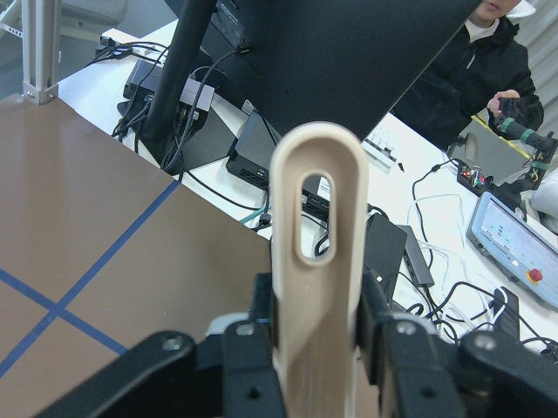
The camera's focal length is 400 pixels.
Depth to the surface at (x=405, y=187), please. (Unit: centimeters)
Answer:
The depth is 103.5cm.
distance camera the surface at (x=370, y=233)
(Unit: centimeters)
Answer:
Roughly 81.4cm.
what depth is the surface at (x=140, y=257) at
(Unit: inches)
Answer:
The depth is 19.9in.
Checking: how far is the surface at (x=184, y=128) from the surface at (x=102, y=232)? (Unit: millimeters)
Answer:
Straight line: 258mm.
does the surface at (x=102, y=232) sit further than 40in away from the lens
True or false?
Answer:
false
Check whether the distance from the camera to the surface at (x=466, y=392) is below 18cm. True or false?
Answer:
true
